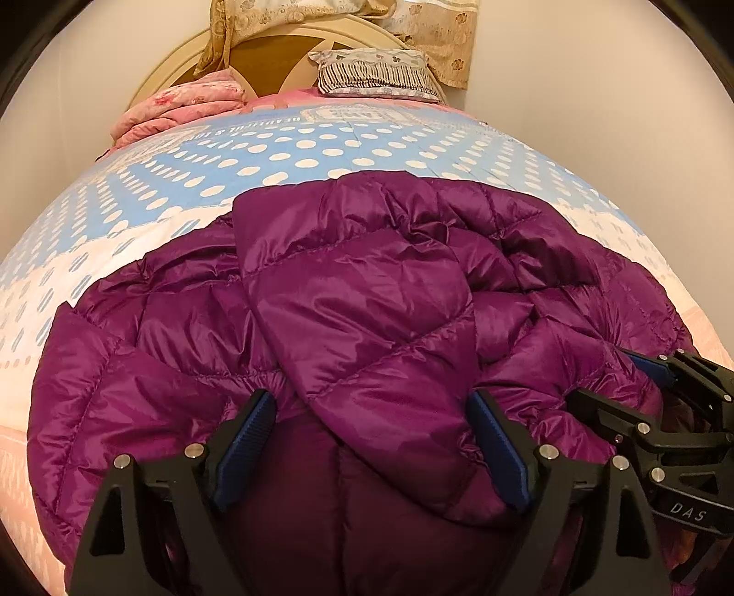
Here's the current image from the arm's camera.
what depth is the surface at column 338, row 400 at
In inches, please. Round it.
3 inches, roughly.
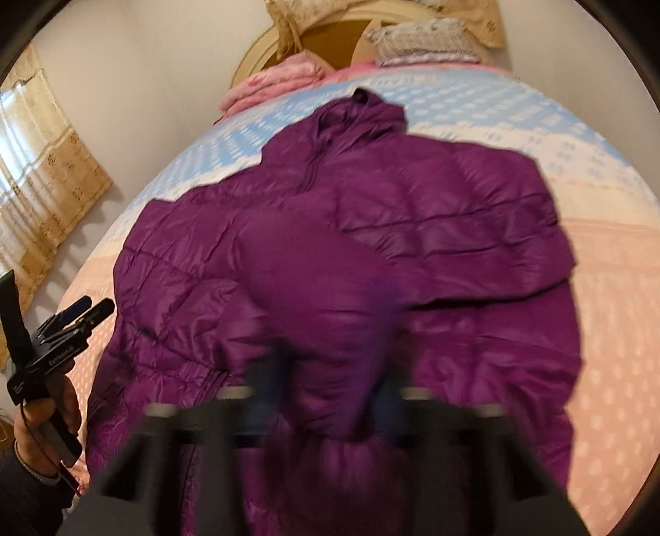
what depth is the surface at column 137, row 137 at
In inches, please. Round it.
51 inches, roughly.
